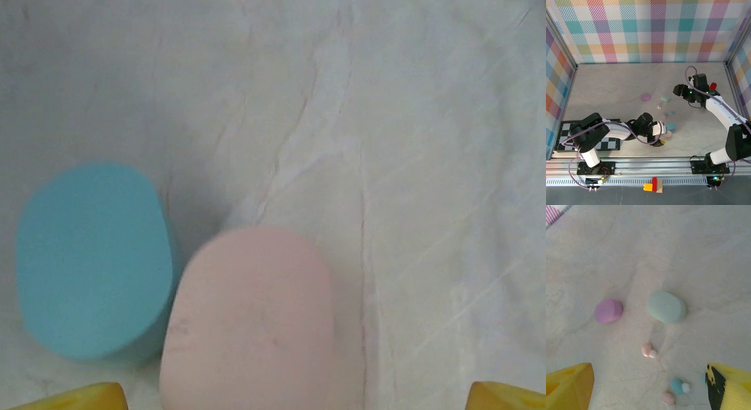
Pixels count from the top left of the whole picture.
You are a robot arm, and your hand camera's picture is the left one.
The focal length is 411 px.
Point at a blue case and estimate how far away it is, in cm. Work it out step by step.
Pixel: (91, 273)
Edge pixels: (15, 266), (178, 262)
Size in pixels = sqrt((178 - 15)^2 + (266 - 262)^2) = 163 px
True size: about 4.3 cm
Distance from the camera = focal length * true size / size in pixels = 411 * 4.3 / 163 = 10.8 cm
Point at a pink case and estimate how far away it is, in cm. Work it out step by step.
Pixel: (247, 345)
Edge pixels: (167, 331), (332, 362)
Size in pixels = sqrt((332 - 167)^2 + (362 - 331)^2) = 168 px
True size: about 4.0 cm
Distance from the camera = focal length * true size / size in pixels = 411 * 4.0 / 168 = 9.8 cm
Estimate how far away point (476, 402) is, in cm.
8.7
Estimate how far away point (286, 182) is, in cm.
14.5
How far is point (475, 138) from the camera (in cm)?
15.4
